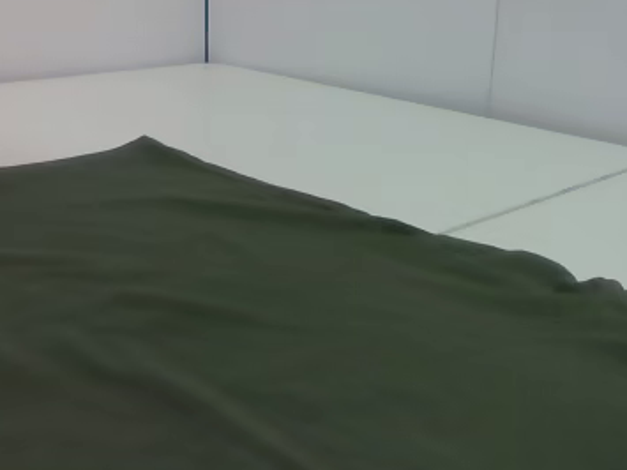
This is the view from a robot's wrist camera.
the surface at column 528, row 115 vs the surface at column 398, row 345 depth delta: 51.2 centimetres.
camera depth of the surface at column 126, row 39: 117.5 centimetres.
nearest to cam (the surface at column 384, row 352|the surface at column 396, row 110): The surface at column 384, row 352.
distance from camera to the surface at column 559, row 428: 43.5 centimetres.
